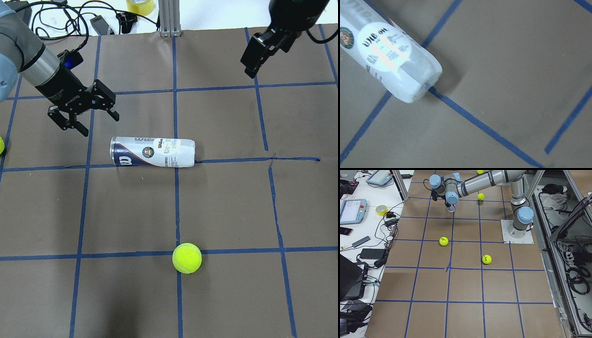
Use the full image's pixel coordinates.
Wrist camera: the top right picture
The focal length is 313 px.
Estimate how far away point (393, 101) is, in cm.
47.1
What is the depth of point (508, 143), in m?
0.469
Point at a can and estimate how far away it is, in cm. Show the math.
Pixel: (367, 42)
Edges: (346, 52), (381, 13)
Apparent span = √((381 - 346)² + (52 - 13)²) = 52 px
Real span ≈ 6.8 cm
Distance = focal length · real span / apparent span = 313 · 6.8 / 52 = 40.9 cm
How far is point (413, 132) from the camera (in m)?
0.471
